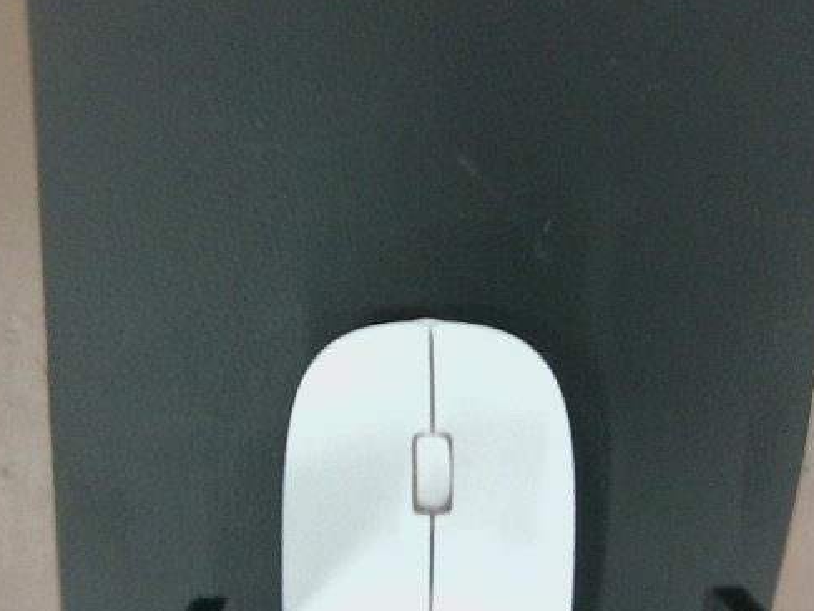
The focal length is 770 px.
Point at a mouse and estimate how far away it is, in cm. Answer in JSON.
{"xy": [427, 480], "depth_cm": 14.6}
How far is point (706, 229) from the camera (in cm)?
16.0
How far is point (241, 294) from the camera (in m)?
0.158
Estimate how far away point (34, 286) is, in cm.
15.5
